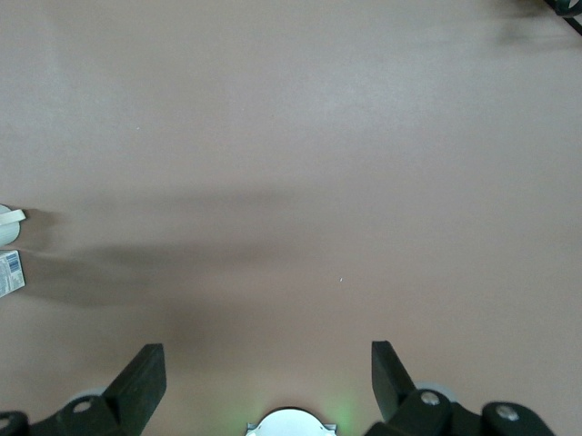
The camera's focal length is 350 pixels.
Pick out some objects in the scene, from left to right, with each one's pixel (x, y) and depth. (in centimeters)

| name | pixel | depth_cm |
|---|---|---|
| white mug | [10, 220] | 60.6 |
| white box | [12, 279] | 62.8 |

